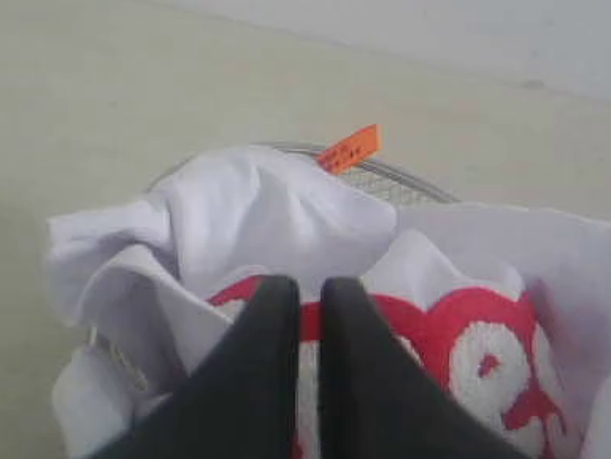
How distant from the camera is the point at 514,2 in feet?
2.18

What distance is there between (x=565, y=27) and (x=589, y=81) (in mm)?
66

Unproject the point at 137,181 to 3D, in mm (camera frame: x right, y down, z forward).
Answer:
(-96, -27, 447)

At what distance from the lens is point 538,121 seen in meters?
0.65

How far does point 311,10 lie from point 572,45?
240 millimetres

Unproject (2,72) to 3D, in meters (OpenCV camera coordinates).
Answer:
(-0.195, -0.101, 0.503)

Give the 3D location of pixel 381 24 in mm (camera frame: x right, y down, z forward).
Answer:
(67, -181, 675)

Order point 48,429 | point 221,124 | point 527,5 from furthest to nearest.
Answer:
point 527,5, point 221,124, point 48,429

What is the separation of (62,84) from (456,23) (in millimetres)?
349

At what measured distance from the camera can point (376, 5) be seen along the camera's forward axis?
2.174 ft

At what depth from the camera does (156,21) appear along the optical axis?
2.030 feet

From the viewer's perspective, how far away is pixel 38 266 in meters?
0.38

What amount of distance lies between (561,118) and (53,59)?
42.0 cm

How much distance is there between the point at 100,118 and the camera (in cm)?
48.8

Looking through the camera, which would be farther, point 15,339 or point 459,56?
point 459,56

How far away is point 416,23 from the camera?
0.68 metres

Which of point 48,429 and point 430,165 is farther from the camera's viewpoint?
point 430,165

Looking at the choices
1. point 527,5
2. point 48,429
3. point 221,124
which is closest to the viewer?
point 48,429

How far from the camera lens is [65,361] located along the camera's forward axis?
0.34m

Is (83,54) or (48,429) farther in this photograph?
(83,54)

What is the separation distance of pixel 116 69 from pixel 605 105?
449mm

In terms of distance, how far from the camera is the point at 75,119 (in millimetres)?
480

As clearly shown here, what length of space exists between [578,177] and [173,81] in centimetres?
31.3
